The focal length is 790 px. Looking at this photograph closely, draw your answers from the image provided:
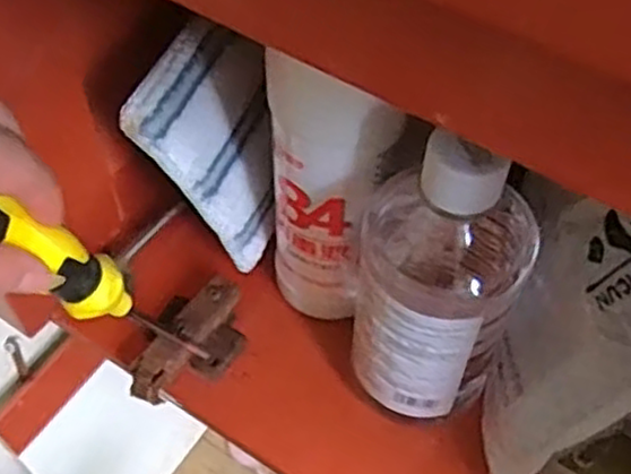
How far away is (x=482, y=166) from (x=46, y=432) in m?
0.452

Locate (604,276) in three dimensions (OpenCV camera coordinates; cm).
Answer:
(11.8, 1.6, 32.5)

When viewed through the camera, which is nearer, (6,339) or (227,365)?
(227,365)

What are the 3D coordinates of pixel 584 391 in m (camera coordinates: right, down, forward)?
(0.115, 0.067, 0.339)

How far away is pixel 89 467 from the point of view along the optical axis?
2.180 ft

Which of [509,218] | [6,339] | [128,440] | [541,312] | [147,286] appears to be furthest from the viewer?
[128,440]

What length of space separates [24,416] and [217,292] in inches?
9.14

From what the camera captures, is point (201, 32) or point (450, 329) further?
point (201, 32)

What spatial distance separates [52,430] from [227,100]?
32.9 cm

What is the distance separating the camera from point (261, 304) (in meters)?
0.451

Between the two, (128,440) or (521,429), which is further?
(128,440)

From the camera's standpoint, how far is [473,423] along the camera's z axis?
0.409 m

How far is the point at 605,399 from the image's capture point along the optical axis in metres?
0.332

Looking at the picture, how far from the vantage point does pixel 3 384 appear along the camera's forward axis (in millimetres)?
573

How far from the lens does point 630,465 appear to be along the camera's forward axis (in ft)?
1.242

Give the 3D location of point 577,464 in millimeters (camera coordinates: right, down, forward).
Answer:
(128, 111, 384)

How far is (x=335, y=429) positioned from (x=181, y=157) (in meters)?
0.161

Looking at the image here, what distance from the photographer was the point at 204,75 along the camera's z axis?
406 millimetres

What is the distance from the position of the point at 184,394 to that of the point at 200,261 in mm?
94

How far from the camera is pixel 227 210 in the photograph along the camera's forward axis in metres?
0.412

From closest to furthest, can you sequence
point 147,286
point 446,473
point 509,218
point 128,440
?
point 509,218 < point 446,473 < point 147,286 < point 128,440

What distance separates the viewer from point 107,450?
0.674 m

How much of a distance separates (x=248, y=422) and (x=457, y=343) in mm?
138
